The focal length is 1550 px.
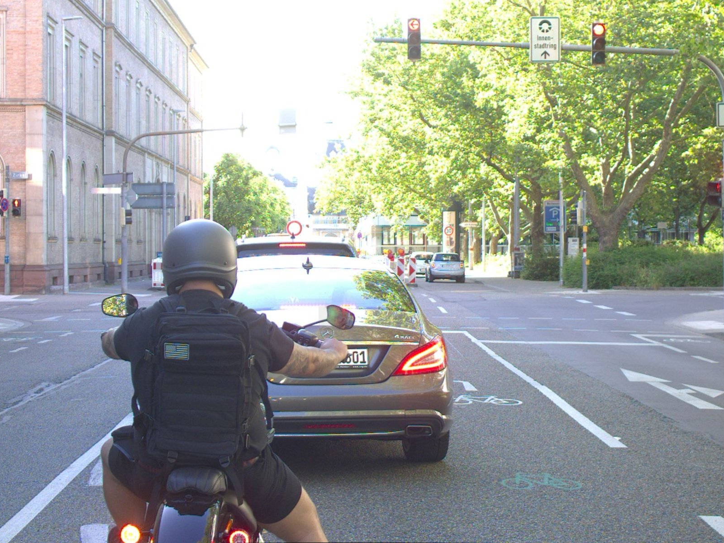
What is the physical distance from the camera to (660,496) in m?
9.59

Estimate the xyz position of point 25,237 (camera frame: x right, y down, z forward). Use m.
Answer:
(-10.50, -1.05, 48.25)

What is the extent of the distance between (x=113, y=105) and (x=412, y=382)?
5153cm

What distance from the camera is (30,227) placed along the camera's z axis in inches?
1900

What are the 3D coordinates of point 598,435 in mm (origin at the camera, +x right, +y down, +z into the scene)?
(1910, 1318, 12558)

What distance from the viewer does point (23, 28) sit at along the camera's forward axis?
48.2 metres

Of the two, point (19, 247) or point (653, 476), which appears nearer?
point (653, 476)

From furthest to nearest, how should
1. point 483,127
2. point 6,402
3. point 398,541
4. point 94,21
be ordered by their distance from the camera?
1. point 483,127
2. point 94,21
3. point 6,402
4. point 398,541

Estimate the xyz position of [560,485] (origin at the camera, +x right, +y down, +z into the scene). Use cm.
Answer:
(127, 136, 994)

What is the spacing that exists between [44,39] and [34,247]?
6.45 meters

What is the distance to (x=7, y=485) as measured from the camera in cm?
999

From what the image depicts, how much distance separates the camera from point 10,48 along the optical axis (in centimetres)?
4848

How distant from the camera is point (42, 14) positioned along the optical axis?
158 feet

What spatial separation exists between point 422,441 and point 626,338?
16690 millimetres

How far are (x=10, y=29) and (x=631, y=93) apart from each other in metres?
19.8

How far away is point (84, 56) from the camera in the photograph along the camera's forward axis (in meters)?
53.7

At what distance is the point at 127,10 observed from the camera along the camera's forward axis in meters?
60.7

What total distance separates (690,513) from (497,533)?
1416 mm

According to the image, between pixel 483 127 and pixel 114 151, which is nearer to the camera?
pixel 114 151

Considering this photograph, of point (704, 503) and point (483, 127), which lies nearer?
point (704, 503)

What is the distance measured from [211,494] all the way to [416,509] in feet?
14.2

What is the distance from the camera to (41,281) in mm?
48157

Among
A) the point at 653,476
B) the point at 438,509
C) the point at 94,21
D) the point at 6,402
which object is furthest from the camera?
the point at 94,21
